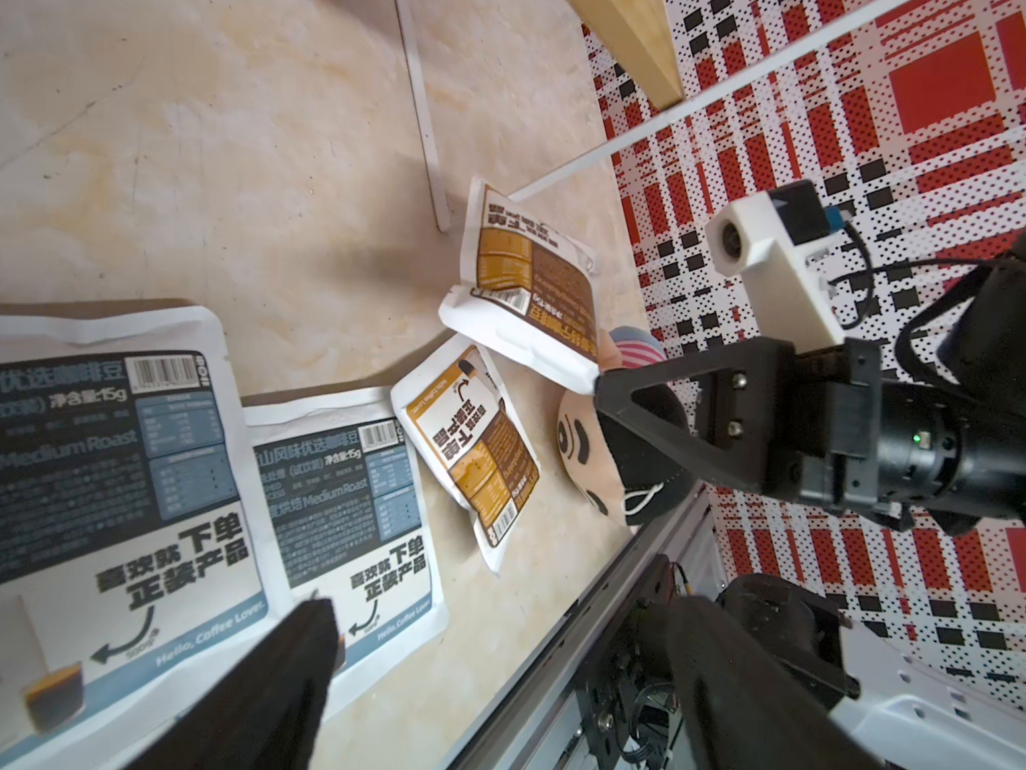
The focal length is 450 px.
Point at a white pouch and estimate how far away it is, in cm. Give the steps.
Position in the image: (452, 405)
Edges: (426, 359), (520, 512)
Size in the image = sqrt((520 - 426)**2 + (512 - 359)**2) = 180 px
Actual size ~ 10.4 cm
Depth = focal length * actual size / size in the image = 450 * 10.4 / 180 = 26.0 cm
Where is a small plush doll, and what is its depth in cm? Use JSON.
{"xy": [626, 477], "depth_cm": 31.4}
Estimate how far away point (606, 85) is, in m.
0.669
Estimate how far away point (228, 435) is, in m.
0.172
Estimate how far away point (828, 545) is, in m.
0.574
